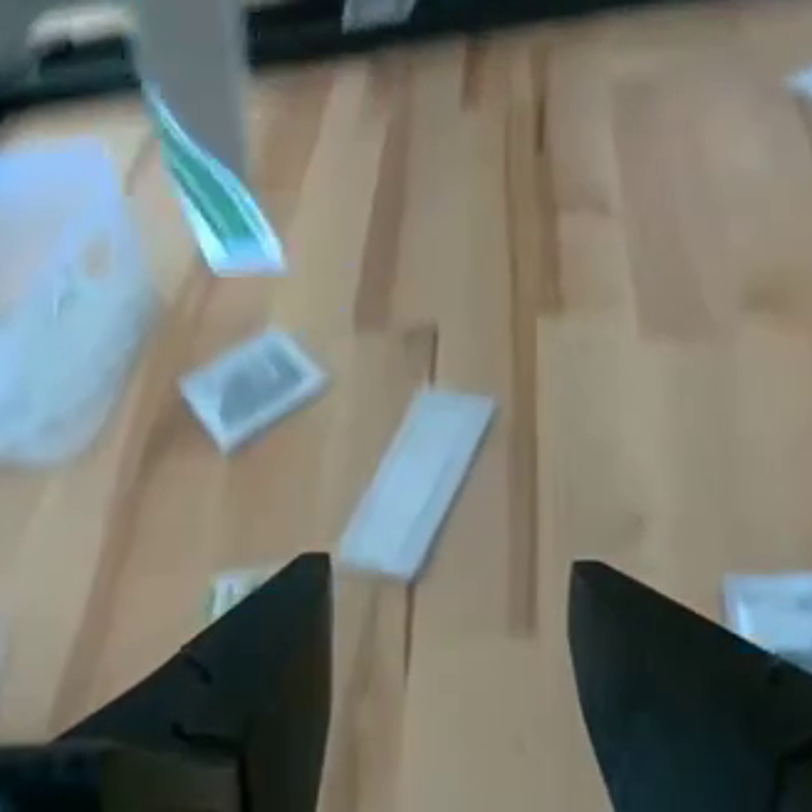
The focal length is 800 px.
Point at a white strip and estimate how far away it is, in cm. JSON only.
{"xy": [419, 479], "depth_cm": 31.7}
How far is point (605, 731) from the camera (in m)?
0.092
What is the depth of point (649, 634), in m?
0.082
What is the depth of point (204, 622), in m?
0.298
